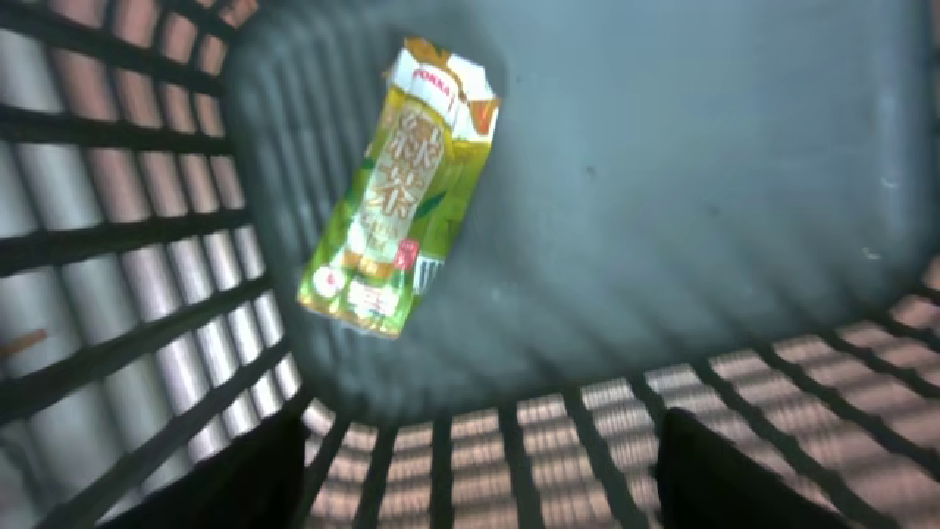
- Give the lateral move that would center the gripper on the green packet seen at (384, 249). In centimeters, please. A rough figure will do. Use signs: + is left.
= 4
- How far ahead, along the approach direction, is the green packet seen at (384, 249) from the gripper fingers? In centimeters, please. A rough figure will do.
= 13
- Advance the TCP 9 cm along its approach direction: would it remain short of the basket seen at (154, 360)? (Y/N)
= N.
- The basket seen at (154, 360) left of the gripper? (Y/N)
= Y.
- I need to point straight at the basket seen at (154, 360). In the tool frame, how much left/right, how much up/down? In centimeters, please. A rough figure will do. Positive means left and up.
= [11, -3]
